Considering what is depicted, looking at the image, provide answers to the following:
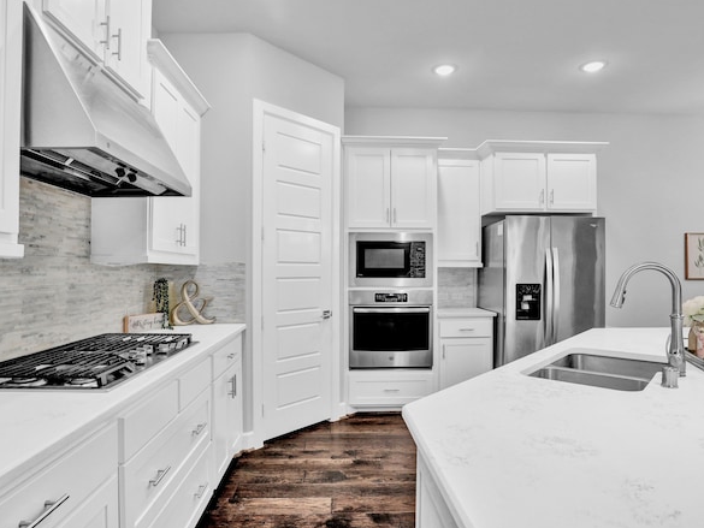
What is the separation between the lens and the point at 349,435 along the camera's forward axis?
3.18 meters

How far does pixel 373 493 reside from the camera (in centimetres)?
236

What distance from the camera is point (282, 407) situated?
123 inches

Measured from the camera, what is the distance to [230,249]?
2985 millimetres

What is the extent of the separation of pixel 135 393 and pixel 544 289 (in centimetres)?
330

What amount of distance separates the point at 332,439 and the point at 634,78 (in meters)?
3.93

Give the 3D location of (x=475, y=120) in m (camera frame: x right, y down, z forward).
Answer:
(1.27, -1.47, 4.49)

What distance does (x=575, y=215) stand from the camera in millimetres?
4081

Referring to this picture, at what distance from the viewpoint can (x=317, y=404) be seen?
337 centimetres

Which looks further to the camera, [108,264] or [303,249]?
[303,249]

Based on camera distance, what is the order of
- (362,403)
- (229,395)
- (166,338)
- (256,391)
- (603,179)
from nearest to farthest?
(166,338)
(229,395)
(256,391)
(362,403)
(603,179)

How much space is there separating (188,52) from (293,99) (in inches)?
31.1

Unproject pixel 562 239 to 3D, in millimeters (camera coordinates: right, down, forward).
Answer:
(1770, -202, 3685)

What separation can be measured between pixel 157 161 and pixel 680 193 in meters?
5.25

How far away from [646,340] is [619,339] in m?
0.12

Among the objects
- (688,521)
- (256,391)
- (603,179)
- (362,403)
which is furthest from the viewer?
(603,179)

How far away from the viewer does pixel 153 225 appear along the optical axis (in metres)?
2.17

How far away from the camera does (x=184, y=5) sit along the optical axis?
2.69 m

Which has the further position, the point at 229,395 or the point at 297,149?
the point at 297,149

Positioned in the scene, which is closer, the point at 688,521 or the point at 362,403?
the point at 688,521

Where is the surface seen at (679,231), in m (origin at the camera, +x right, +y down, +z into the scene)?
(3.50, -0.35, 4.72)

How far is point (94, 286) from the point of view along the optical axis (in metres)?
2.15

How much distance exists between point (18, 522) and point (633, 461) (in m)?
1.20
